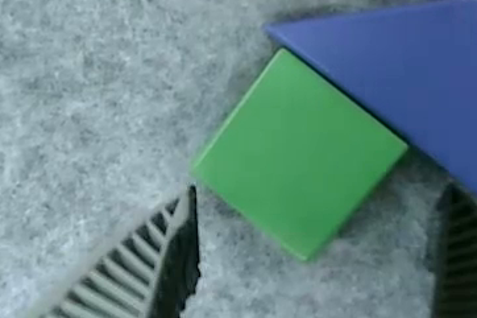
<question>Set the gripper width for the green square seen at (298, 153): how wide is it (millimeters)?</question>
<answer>About 35 millimeters.</answer>
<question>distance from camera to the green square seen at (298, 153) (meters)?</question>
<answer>Roughly 0.133 meters from the viewpoint.</answer>
